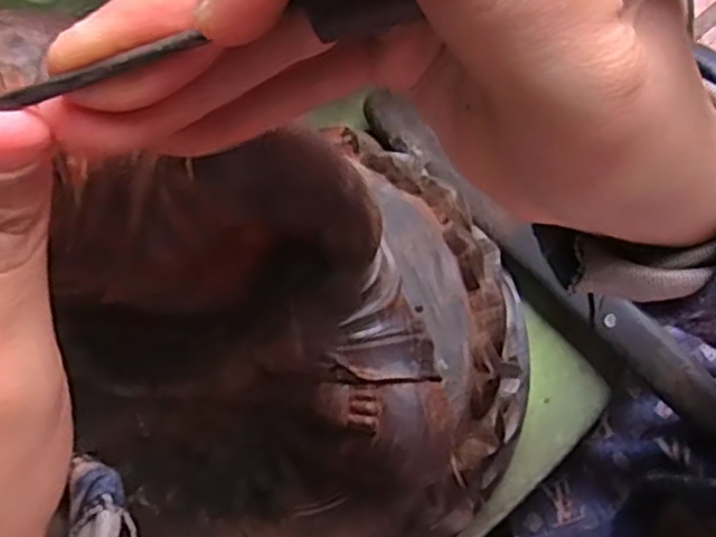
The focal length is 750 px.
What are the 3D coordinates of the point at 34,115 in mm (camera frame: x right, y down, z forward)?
(-49, -24, 126)

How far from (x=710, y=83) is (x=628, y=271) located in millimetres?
49

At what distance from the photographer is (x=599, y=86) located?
0.336ft

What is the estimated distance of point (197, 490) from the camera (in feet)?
1.077

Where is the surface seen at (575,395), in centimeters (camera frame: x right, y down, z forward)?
(12.5, 7.1, 42.1)

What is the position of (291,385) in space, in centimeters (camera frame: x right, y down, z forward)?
(-2.1, 4.0, 28.1)

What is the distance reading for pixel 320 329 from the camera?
27.3cm

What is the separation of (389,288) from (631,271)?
0.128m

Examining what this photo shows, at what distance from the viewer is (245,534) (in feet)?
1.085

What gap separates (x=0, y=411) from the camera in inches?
5.76

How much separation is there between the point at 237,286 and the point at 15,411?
0.392 feet

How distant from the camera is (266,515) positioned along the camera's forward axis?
32.8 cm

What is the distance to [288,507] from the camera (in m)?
0.325

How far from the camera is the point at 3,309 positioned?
0.141m

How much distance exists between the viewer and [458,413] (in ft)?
1.057
